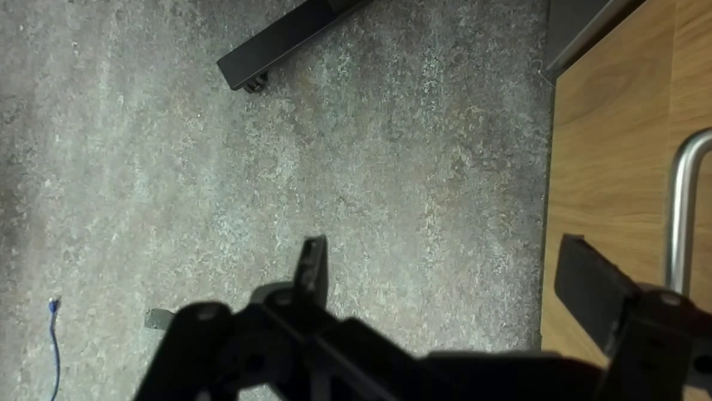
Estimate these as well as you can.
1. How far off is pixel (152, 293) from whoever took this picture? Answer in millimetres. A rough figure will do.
1054 millimetres
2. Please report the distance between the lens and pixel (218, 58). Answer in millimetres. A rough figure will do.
1007 millimetres
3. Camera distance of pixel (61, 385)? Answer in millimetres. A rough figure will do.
1110 millimetres
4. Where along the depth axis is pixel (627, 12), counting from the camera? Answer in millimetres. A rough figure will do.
527 millimetres
